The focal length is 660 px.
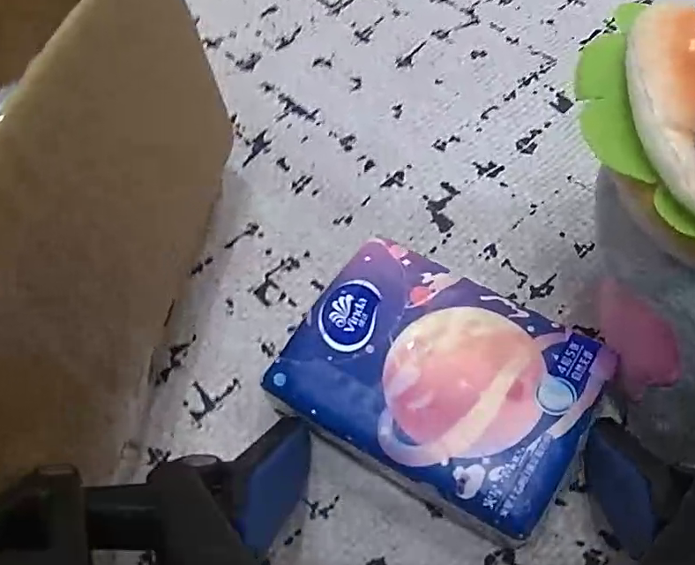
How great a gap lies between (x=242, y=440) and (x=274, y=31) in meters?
0.161

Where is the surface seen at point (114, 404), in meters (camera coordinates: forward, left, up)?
(0.142, 0.054, -0.028)

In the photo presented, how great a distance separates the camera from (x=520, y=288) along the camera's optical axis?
7.09 inches

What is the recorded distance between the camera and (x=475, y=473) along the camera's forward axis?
12.7 cm

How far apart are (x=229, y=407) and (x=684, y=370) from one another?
11.3 cm

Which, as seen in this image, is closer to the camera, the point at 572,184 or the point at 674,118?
the point at 674,118

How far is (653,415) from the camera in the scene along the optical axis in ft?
0.419

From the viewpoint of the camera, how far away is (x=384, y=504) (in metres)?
0.150

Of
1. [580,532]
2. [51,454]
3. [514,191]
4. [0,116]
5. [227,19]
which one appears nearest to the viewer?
[0,116]

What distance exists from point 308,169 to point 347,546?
117 millimetres

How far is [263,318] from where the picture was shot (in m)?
0.184

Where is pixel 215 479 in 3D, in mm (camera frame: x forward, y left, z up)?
(105, 23, -33)

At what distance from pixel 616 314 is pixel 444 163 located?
0.308ft

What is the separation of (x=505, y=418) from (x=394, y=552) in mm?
43

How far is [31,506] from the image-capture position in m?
0.086

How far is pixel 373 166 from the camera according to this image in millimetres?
208

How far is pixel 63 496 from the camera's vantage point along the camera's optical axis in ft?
0.284

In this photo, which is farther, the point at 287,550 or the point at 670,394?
the point at 287,550

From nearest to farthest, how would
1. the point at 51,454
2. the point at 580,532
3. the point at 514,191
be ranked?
the point at 51,454 → the point at 580,532 → the point at 514,191

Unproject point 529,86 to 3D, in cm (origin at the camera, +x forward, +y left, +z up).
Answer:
(22.3, -6.4, 7.1)

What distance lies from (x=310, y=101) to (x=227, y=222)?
5.4cm

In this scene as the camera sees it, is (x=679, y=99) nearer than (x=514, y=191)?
Yes

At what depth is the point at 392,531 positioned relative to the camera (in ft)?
0.481
